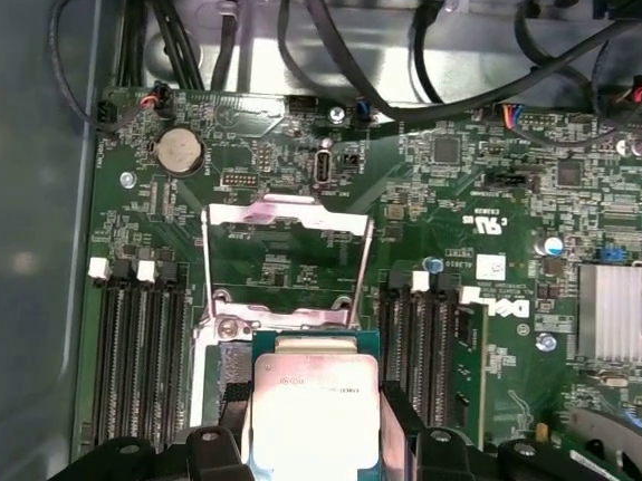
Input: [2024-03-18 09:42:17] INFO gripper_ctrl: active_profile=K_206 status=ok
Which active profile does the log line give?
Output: The log line gives the active profile as K_206.
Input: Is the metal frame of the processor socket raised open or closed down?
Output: The metal frame is raised open.
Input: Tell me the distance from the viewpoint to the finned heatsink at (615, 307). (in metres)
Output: Approximately 0.189 metres.
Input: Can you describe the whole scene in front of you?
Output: I'm looking down at a green circuit board inside a metal chassis, with dark cables running along the top. My gripper is holding a processor with a shiny metal lid near the bottom of the view. There are memory slots on both sides of the socket area, and a silver finned heatsink at the right.
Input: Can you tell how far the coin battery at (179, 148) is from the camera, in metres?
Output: Its depth is about 0.199 metres.
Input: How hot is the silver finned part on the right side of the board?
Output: I can't tell from a photo.
